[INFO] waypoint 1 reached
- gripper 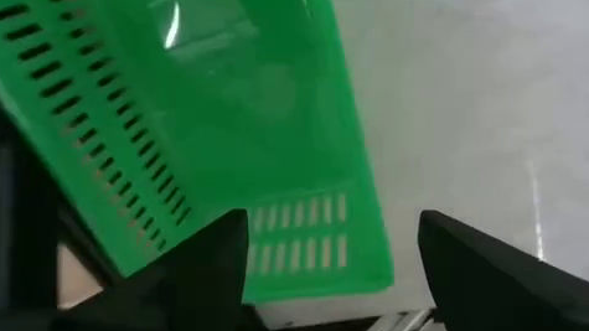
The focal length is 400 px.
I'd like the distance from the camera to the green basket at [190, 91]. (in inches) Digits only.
8.1
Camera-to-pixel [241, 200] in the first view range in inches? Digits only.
9.6
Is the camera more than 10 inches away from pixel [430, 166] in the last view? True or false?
false
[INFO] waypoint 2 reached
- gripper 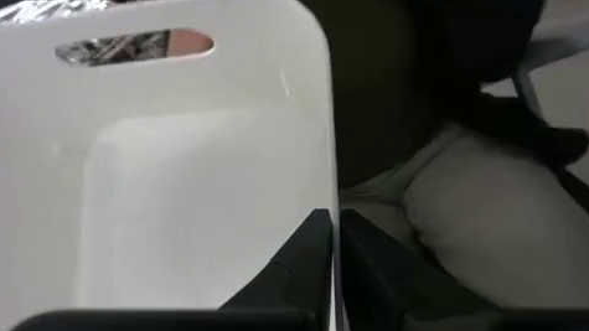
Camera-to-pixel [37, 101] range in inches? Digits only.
7.1
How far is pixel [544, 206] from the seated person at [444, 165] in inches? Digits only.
6.1
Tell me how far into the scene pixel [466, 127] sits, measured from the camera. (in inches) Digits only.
26.4
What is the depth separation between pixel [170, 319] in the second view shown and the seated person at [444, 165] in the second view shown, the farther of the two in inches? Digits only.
24.4
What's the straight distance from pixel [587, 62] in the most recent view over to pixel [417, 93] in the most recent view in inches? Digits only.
41.1
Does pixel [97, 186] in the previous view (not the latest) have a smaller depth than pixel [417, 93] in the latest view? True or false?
true
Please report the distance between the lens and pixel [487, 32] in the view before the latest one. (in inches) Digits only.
6.6
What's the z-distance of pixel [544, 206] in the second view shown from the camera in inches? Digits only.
22.0
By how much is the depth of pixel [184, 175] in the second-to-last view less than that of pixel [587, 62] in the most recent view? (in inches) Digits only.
41.4
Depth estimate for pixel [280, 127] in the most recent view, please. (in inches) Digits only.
7.5
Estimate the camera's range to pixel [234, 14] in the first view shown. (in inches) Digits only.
7.1
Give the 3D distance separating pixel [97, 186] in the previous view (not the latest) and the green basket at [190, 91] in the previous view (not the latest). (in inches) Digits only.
2.5
